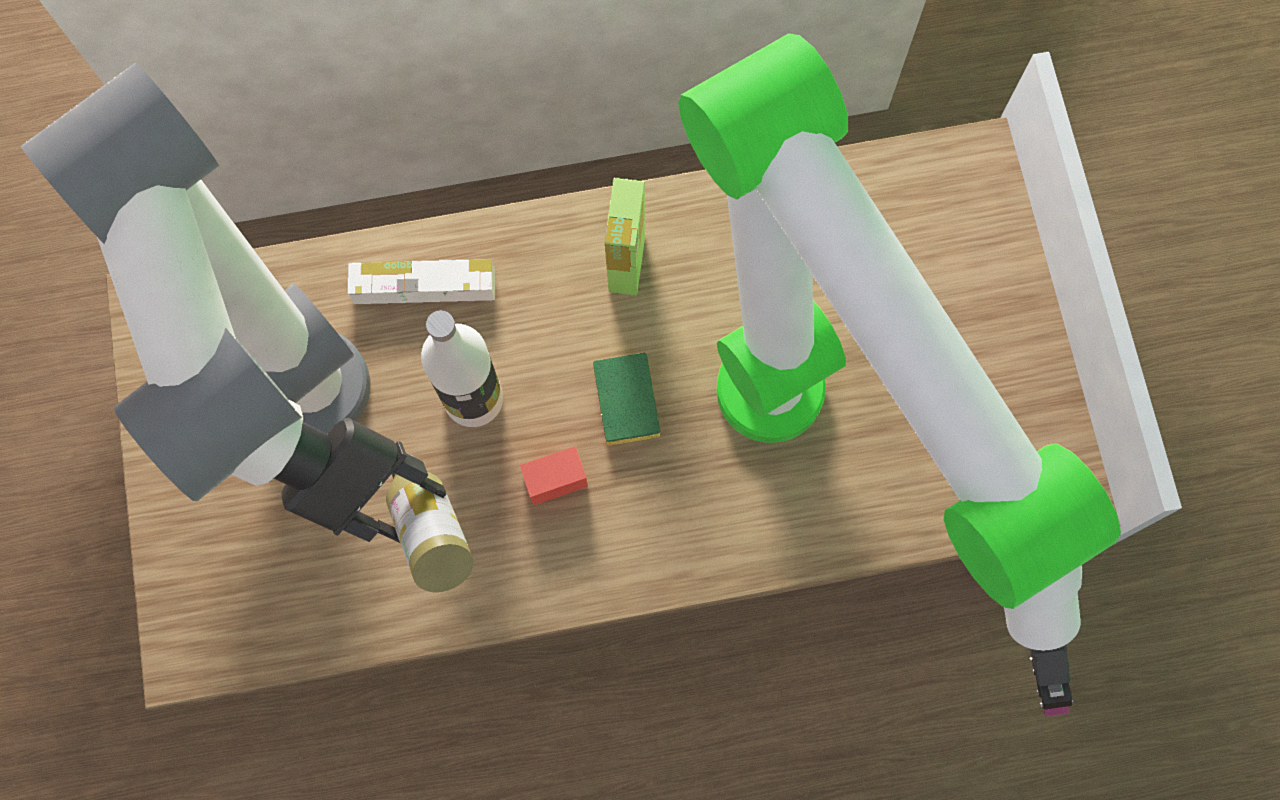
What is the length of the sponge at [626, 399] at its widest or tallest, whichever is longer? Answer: The longest side of the sponge at [626, 399] is approximately 0.11 m.
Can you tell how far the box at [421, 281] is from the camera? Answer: In camera coordinates, the box at [421, 281] has a depth of 1.83 m.
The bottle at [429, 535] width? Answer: The span of the bottle at [429, 535] from edge to edge is 0.06 m.
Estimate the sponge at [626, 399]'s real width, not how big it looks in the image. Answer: To fit around the sponge at [626, 399], the fingers should spread 0.07 m.
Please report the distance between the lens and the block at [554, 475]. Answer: The distance between the camera and the block at [554, 475] comes out to 1.75 m.
